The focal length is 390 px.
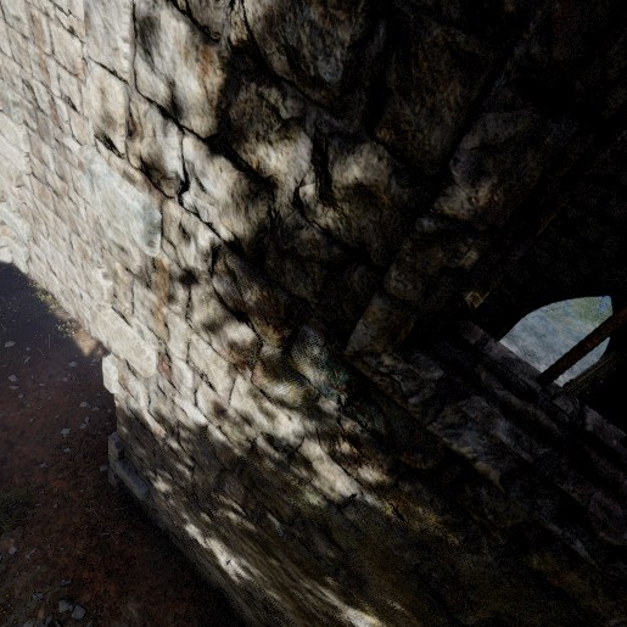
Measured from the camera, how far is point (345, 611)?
3.16 metres

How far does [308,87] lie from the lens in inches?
51.1

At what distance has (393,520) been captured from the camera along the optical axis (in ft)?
7.19

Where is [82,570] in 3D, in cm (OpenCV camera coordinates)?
(-296, 330, 549)

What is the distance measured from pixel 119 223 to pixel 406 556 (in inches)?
102

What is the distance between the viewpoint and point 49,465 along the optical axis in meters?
6.21

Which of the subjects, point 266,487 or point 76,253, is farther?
point 76,253

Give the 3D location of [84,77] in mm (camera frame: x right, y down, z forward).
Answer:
(-2436, -2545, 4245)

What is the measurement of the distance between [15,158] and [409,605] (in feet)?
24.2

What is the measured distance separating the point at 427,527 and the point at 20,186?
772cm

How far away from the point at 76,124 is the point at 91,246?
1.86 meters

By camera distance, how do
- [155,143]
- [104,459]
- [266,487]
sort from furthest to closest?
[104,459] > [266,487] > [155,143]

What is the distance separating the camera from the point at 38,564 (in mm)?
5441

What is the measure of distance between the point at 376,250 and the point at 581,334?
19.0 meters

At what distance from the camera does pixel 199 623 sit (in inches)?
210

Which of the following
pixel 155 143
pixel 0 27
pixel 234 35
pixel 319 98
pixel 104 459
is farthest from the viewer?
pixel 104 459

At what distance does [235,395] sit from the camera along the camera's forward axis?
264 centimetres

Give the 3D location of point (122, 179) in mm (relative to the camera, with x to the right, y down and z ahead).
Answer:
(-1070, -764, 2254)

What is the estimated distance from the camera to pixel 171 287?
8.24 feet

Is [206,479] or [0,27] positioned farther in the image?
[0,27]

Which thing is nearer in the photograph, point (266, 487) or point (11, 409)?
point (266, 487)

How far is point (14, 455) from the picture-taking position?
620cm

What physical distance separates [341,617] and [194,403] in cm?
209
